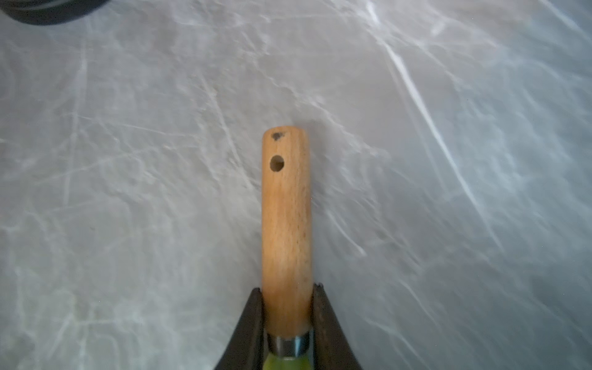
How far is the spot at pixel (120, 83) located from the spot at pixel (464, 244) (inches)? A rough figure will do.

~9 inches.

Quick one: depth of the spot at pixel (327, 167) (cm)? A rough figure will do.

~12 centimeters.

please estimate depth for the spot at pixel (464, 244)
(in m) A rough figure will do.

~0.11 meters.

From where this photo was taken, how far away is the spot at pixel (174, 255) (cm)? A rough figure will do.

~11 centimeters.

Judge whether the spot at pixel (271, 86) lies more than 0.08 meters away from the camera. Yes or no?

Yes.

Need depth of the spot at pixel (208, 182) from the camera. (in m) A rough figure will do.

~0.12 meters.

